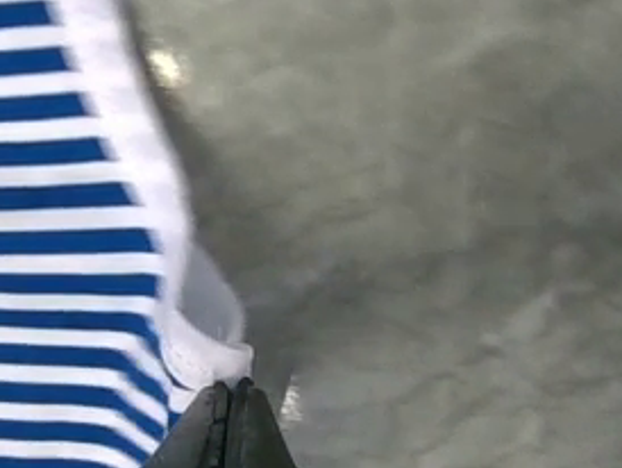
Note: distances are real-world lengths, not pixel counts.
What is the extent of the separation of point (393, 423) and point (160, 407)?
0.171 feet

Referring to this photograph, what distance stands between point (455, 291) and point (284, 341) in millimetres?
38

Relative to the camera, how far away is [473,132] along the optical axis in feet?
0.601

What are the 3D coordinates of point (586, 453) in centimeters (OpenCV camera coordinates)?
(6.0, 4.8, 19.6)

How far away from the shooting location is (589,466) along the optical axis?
0.197 m

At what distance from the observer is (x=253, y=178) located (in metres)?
0.189

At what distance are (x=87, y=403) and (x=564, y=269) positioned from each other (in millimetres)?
108

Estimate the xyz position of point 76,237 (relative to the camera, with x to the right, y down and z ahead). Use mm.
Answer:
(-50, 1, 188)

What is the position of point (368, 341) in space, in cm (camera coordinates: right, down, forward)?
(1.2, 2.4, 19.4)

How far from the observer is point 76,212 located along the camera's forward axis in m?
0.187

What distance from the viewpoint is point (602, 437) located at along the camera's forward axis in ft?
0.639

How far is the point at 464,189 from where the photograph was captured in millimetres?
186

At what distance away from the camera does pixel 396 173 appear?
0.611 feet

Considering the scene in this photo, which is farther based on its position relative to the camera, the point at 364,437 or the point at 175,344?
the point at 364,437

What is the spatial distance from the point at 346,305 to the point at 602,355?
55mm

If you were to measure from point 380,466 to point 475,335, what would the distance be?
3.7 cm

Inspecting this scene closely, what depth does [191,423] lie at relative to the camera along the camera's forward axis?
122 mm

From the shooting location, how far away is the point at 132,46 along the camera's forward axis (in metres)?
0.185

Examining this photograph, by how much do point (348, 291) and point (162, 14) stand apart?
0.069m
